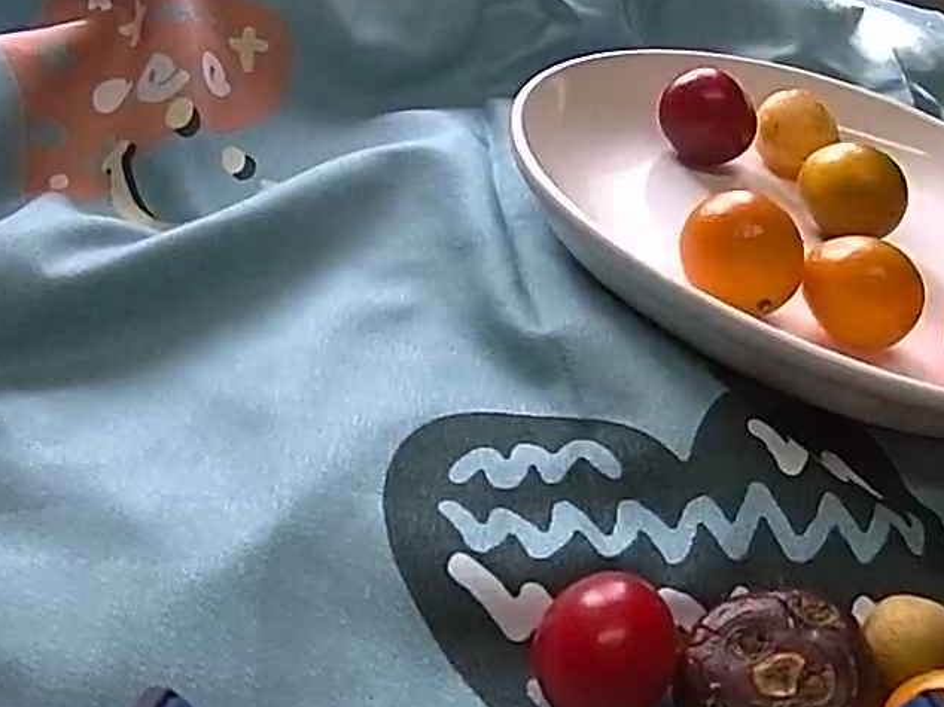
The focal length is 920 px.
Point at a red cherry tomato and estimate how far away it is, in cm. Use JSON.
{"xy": [603, 642], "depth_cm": 16.6}
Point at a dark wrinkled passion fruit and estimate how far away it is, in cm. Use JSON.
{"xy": [777, 689], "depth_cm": 16.7}
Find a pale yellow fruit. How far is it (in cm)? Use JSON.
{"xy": [910, 636], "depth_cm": 17.8}
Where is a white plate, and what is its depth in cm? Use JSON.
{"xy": [596, 158], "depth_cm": 33.8}
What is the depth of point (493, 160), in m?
0.335
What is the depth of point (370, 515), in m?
0.199
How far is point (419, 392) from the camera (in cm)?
24.0
